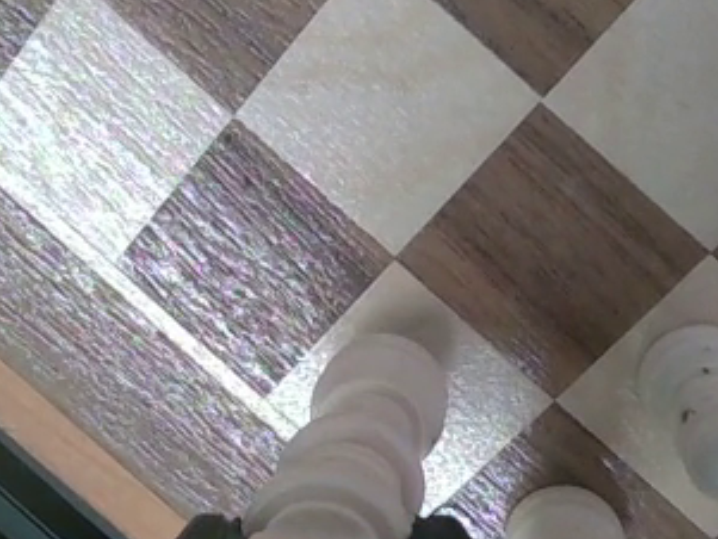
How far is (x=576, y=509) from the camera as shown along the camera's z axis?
0.439 ft

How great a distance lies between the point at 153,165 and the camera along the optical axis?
0.445ft

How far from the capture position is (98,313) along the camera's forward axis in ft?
0.468

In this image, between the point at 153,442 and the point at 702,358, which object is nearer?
the point at 702,358

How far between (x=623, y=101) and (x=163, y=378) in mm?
78

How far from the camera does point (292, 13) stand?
0.417ft

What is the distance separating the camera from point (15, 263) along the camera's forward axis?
143mm

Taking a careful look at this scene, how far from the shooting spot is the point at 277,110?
131 millimetres

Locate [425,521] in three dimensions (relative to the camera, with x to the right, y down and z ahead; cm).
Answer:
(0.6, 2.3, 8.7)

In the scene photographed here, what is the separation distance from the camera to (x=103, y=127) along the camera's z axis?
13.5 cm

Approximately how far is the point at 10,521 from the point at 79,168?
4.20 inches

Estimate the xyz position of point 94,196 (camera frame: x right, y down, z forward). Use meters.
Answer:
(-0.040, -0.011, 0.138)

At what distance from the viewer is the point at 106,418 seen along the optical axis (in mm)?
147

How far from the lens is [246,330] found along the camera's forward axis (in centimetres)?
14.0

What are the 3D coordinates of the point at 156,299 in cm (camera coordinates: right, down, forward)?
(-3.1, 0.4, 14.1)

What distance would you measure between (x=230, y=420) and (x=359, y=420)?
4.6cm

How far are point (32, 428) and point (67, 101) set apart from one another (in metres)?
0.071
